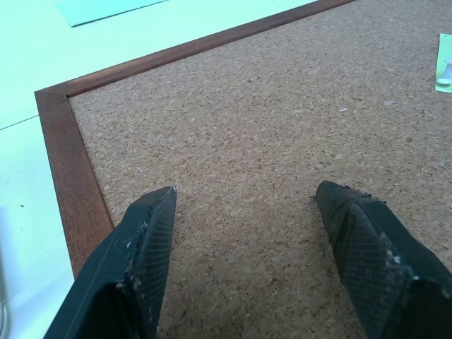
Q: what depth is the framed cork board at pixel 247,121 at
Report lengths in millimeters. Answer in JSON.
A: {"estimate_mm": 147}
